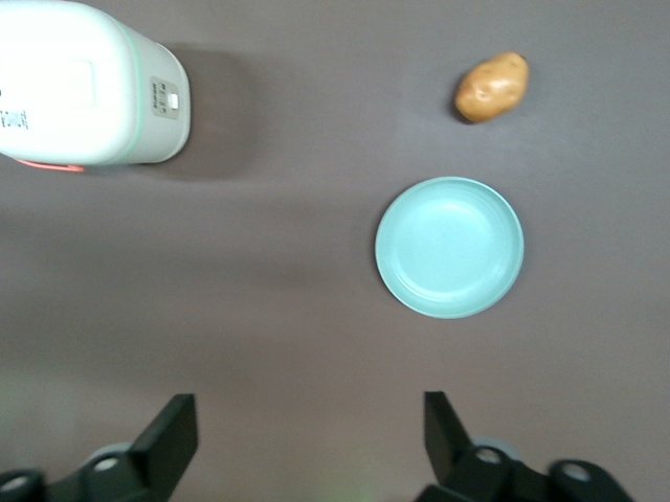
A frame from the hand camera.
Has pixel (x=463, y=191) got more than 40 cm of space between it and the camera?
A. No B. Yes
B. Yes
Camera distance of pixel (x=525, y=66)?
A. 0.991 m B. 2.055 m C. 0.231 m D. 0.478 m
D. 0.478 m
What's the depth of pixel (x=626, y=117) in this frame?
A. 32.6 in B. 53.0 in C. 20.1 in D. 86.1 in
C. 20.1 in
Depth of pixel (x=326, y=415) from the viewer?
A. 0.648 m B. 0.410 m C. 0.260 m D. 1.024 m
A. 0.648 m
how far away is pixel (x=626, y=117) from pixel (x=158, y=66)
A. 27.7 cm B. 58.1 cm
B. 58.1 cm
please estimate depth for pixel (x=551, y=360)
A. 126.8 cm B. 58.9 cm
B. 58.9 cm
